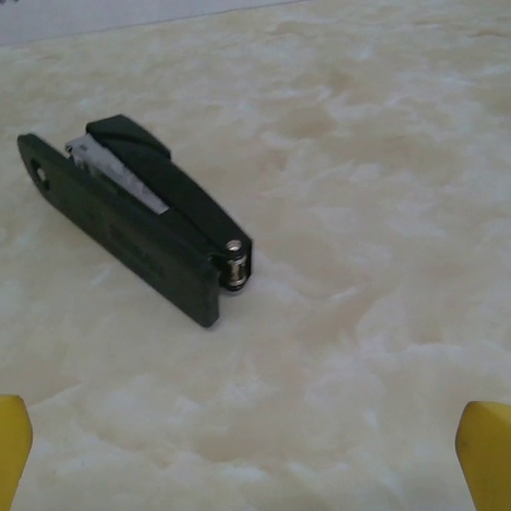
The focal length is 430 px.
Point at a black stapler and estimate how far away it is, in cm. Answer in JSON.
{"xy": [132, 213], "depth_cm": 19.1}
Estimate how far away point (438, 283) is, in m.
0.19
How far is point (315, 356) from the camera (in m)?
0.17
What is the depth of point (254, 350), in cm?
18.0
